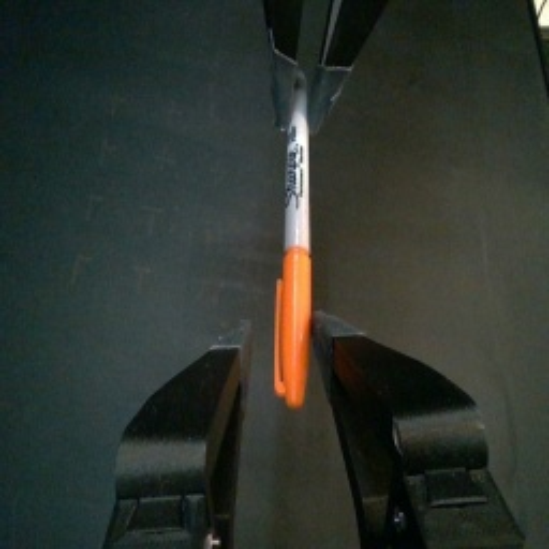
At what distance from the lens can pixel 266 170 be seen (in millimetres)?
314

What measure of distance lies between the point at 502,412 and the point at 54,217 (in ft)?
1.298

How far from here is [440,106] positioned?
36.6cm

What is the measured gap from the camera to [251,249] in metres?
0.291

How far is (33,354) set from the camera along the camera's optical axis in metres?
0.246

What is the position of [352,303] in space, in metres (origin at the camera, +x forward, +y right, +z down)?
(0.290, 0.068, 0.016)

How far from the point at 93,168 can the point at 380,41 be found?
0.321 m

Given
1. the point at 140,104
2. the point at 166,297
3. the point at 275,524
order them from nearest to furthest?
the point at 275,524 < the point at 166,297 < the point at 140,104

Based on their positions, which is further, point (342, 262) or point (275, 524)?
point (342, 262)

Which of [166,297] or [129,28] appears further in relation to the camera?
[129,28]

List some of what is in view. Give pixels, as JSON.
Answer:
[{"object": "slim white plastic marker pen", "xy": [297, 183]}]

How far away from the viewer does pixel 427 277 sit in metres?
0.306

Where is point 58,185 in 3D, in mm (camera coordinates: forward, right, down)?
(283, -183, -59)

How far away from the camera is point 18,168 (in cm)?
28.3

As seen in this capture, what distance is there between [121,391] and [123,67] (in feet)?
0.763

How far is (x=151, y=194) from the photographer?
292 mm

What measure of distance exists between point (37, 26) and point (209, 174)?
206 millimetres

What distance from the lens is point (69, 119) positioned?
0.302 metres
